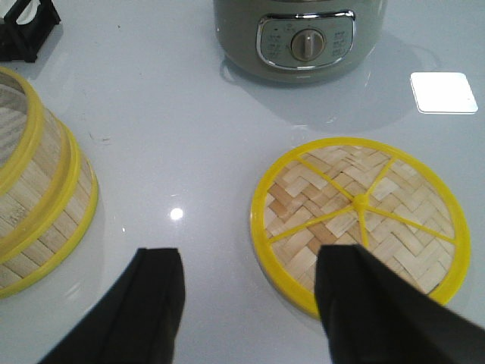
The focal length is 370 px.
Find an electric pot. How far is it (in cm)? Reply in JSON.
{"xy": [286, 41], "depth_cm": 46.0}
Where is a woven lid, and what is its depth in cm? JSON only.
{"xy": [336, 189], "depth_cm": 39.6}
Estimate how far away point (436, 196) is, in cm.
39.9
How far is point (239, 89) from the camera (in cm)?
54.9
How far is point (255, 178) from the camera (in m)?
0.46
